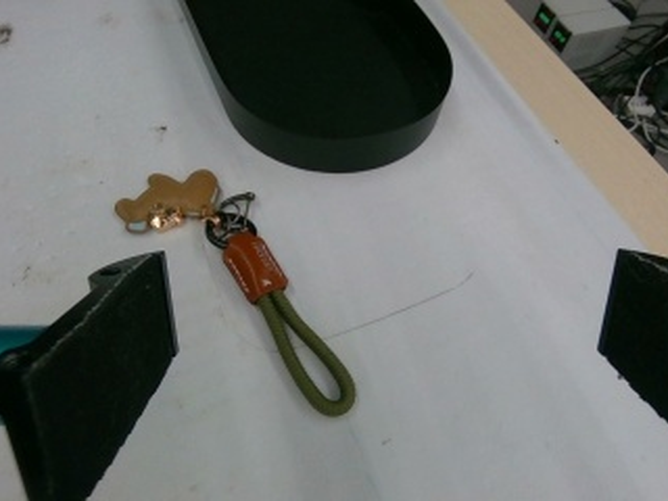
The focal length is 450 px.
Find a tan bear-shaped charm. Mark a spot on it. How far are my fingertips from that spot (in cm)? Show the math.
Where the fingertips would meet: at (373, 285), depth ≈ 11.2 cm
Tan bear-shaped charm: at (174, 201), depth ≈ 25.3 cm
Forward = object depth - fingertip depth = 25.3 - 11.2 = 14.1 cm
Right of the fingertips ≈ -10.0 cm
Down from the fingertips ≈ -3.6 cm
Straight-line distance = sqrt(forward^2 + right^2 + down^2) = sqrt(14.1^2 + (-10.0)^2 + (-3.6)^2) = 17.7 cm
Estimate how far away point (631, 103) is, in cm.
122.6
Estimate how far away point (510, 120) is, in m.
0.310
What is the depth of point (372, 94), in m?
0.313
